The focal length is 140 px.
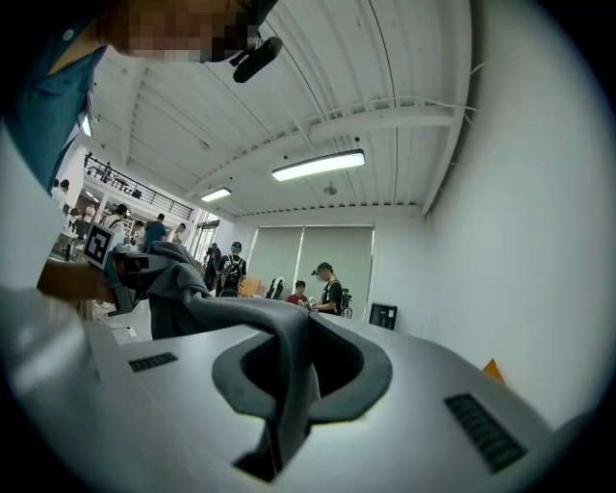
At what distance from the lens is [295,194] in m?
2.94

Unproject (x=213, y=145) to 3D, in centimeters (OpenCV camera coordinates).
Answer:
(-144.6, -147.2, 173.9)

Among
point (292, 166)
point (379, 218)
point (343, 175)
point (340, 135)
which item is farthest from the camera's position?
point (379, 218)

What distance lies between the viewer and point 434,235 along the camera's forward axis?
202.1cm

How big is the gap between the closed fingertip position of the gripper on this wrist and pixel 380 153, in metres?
2.07

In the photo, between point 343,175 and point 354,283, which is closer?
point 343,175

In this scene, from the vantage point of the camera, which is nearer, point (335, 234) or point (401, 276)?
point (401, 276)

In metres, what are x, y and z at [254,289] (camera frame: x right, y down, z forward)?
(-1.375, 1.197, 3.506)

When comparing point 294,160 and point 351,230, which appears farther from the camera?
point 351,230

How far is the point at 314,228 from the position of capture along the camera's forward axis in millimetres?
3549

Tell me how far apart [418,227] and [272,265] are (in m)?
3.44

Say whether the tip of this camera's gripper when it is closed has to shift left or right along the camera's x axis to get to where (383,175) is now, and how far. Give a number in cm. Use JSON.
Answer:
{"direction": "right", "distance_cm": 112.2}

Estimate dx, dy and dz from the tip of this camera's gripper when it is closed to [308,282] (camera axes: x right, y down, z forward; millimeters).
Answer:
(10, 858, 3134)

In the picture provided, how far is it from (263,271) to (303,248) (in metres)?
1.34

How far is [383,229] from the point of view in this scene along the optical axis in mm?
2668

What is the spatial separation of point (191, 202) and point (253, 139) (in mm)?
3071

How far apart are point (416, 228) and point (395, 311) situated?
1.57m

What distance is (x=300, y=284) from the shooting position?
8.808 ft

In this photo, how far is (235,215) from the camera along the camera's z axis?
4.71m

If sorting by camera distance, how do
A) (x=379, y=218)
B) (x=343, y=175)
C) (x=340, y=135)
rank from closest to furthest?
(x=340, y=135) → (x=343, y=175) → (x=379, y=218)

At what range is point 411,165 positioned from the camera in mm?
1565

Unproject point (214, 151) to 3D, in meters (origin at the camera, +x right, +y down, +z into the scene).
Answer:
(-1.499, -1.449, 1.858)

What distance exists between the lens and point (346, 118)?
117.6 cm

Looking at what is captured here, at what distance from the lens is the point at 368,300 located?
248.1 cm

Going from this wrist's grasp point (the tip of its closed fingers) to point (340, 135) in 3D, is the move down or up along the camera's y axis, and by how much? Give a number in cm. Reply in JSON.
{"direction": "up", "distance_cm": 114.0}

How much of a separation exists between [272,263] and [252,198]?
173.6cm

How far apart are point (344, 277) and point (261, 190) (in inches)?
99.54
